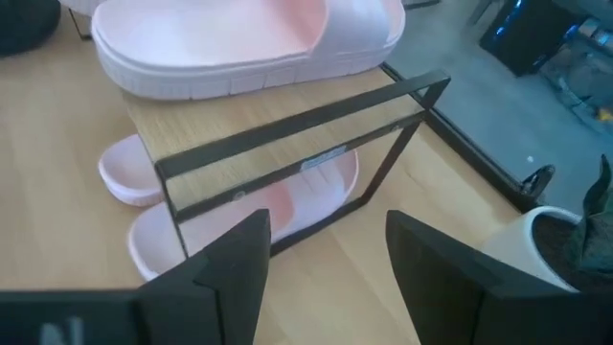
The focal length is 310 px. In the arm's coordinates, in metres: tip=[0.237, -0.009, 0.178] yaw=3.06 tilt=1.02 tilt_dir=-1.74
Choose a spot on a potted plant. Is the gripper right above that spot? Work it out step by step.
Potted plant: pixel (554, 243)
Going straight down, the gripper lands at: (284, 333)
Offset right in the image: about 0.252 m
Offset up in the image: about 0.075 m
Image right, in the arm's axes = (cos(yaw), sin(yaw)) = (cos(3.06), sin(3.06)) = (-0.997, 0.082)
Image up, in the arm's axes = (-sin(yaw), cos(yaw)) = (-0.082, -0.997)
Move = offset right * image right + offset up * image up = 0.252 * (-0.997, 0.082) + 0.075 * (-0.082, -0.997) = (-0.257, -0.054) m
Goal = tip + move = (0.237, -0.009) + (-0.257, -0.054) = (-0.020, -0.063) m
Distance to move = sqrt((-0.257)^2 + (-0.054)^2) = 0.263 m
Lined up (within 0.02 m)? 0.263 >= 0.02, so no
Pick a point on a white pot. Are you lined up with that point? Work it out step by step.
White pot: pixel (510, 245)
Going straight down, the gripper lands at: (284, 333)
Offset right in the image: about 0.215 m
Offset up in the image: about 0.077 m
Image right, in the arm's axes = (cos(yaw), sin(yaw)) = (cos(3.06), sin(3.06)) = (-0.997, 0.082)
Image up, in the arm's axes = (-sin(yaw), cos(yaw)) = (-0.082, -0.997)
Move = offset right * image right + offset up * image up = 0.215 * (-0.997, 0.082) + 0.077 * (-0.082, -0.997) = (-0.221, -0.059) m
Goal = tip + move = (0.237, -0.009) + (-0.221, -0.059) = (0.016, -0.068) m
Distance to move = sqrt((-0.221)^2 + (-0.059)^2) = 0.229 m
Lined up (within 0.02 m)? 0.229 >= 0.02, so no
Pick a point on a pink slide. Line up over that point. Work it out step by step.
Pink slide: pixel (188, 49)
Going straight down, the gripper lands at: (284, 333)
Offset right in the image: about -0.080 m
Offset up in the image: about 0.122 m
Image right, in the arm's axes = (cos(yaw), sin(yaw)) = (cos(3.06), sin(3.06)) = (-0.997, 0.082)
Image up, in the arm's axes = (-sin(yaw), cos(yaw)) = (-0.082, -0.997)
Move = offset right * image right + offset up * image up = -0.080 * (-0.997, 0.082) + 0.122 * (-0.082, -0.997) = (0.070, -0.128) m
Goal = tip + move = (0.237, -0.009) + (0.070, -0.128) = (0.307, -0.137) m
Distance to move = sqrt(0.070^2 + (-0.128)^2) = 0.146 m
Lined up before the move (within 0.02 m)? 0.146 >= 0.02, so no
